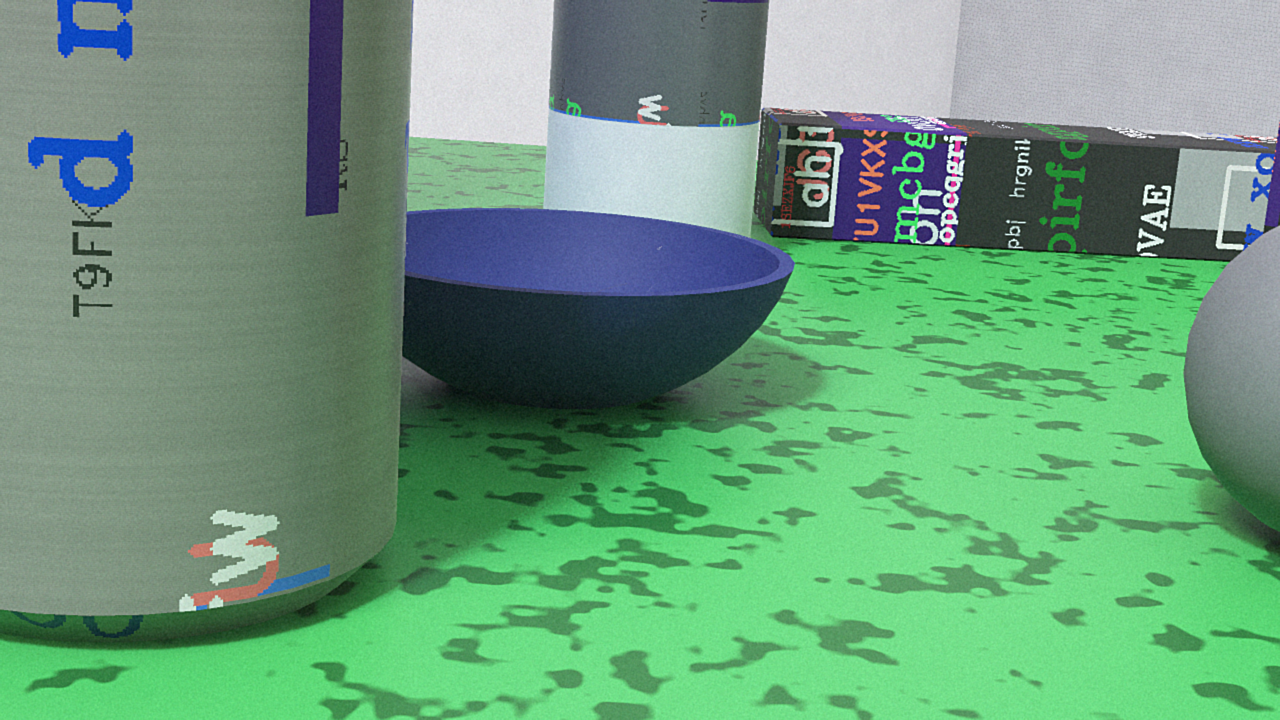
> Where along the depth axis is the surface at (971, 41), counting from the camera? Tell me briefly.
The camera is 440.2cm from the surface at (971, 41).
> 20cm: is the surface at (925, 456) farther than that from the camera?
yes
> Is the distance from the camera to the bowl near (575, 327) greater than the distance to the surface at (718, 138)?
no
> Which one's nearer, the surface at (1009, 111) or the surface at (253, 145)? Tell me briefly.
The surface at (253, 145) is in front.
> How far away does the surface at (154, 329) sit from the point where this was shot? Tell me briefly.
Somewhere near 21.3cm.
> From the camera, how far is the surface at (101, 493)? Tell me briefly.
The depth is 21.6cm.
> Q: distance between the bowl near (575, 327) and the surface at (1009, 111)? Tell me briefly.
Looks like 415.2cm.
